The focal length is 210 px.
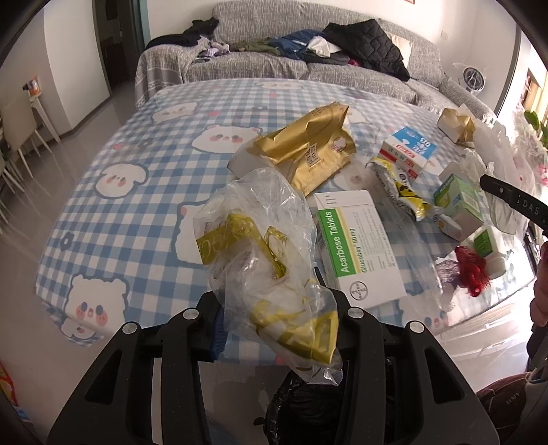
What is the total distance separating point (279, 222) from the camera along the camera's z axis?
0.321 ft

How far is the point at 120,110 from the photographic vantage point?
1.68m

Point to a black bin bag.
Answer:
(308, 411)

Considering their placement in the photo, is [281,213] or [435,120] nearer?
[281,213]

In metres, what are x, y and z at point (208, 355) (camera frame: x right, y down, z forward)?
(-0.023, 0.046, 0.062)

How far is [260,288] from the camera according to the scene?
0.08 metres

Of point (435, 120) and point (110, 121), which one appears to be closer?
point (435, 120)

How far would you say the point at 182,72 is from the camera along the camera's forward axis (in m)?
0.79

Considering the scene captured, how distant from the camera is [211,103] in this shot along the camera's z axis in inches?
14.51

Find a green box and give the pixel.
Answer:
(459,199)

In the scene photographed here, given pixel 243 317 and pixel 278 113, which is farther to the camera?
pixel 278 113

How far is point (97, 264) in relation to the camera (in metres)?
0.17

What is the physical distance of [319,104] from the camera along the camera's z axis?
37.9 centimetres

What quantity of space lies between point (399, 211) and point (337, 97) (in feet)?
1.22

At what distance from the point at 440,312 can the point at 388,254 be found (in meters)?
0.10

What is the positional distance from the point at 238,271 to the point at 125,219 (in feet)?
0.65

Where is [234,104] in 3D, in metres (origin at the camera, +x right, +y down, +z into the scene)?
(-0.074, -0.236, 0.361)

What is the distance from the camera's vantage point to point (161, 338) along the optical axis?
64mm

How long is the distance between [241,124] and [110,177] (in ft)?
0.73
